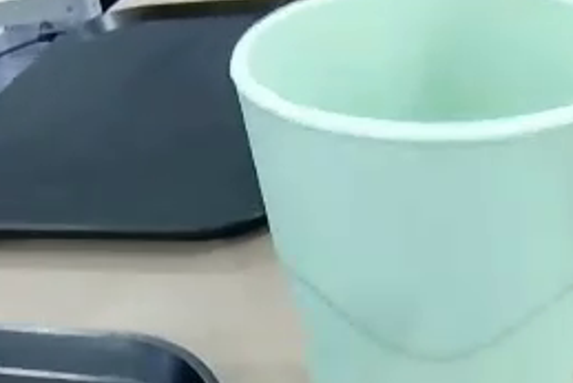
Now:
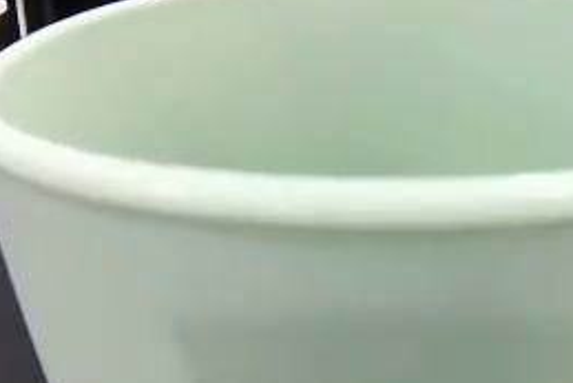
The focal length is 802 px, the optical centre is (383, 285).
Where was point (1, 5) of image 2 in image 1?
out of view
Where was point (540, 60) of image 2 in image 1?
out of view
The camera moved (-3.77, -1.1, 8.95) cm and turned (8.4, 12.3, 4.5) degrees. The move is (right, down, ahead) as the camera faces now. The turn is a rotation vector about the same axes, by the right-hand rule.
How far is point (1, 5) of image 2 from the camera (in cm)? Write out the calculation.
Match in image 1: out of view, so can't triangulate
Depth by eye ≈ 113.1 cm
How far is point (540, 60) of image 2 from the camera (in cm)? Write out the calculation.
Match in image 1: out of view, so can't triangulate
Depth by eye ≈ 11.4 cm
